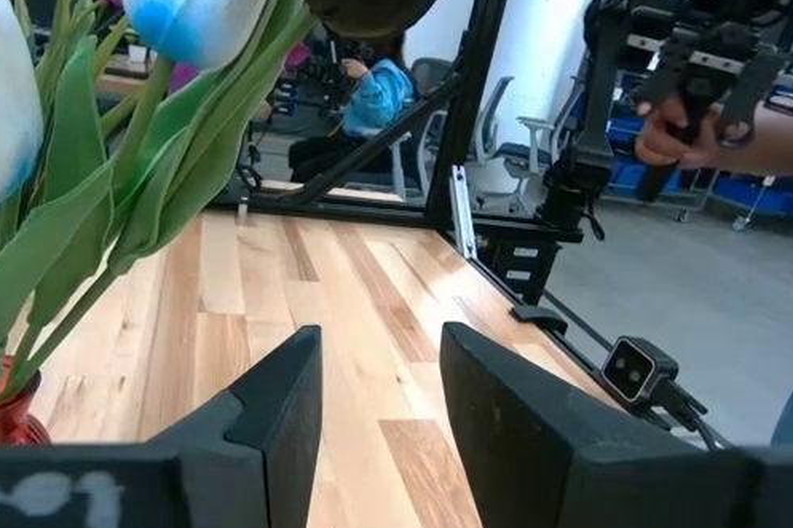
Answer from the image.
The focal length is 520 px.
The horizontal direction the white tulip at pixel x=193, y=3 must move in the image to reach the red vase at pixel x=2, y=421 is left.
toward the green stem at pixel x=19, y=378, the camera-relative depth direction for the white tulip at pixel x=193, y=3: farther
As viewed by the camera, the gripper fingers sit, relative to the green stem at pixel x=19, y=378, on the right.
